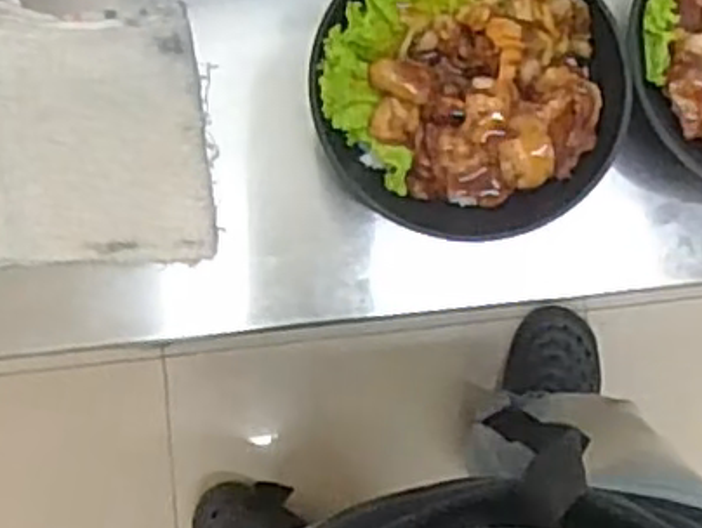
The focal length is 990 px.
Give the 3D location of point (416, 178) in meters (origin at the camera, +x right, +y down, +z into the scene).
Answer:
(0.038, -0.051, 0.576)

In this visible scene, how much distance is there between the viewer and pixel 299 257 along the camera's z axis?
1504 mm

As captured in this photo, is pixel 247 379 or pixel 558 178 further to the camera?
pixel 247 379

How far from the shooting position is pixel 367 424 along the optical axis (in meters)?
1.417

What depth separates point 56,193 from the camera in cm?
60.1

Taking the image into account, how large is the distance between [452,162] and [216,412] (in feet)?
2.905

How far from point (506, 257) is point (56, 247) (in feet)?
2.564

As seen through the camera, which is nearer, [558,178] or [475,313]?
[558,178]

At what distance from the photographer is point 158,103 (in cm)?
60.6

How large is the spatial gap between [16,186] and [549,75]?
331 mm

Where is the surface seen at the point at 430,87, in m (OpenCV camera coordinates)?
(0.046, -0.103, 0.567)

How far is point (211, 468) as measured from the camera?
1.398m

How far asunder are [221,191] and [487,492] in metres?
0.969

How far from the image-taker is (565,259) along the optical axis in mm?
1288

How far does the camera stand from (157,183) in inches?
23.97

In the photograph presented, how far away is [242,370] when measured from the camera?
1.373m

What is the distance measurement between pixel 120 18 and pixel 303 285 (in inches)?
37.22

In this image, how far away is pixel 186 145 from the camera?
60.9cm

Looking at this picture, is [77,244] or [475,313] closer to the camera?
[77,244]

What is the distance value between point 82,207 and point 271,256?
34.42 inches

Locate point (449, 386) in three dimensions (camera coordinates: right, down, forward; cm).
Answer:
(13.5, 16.7, 140.4)
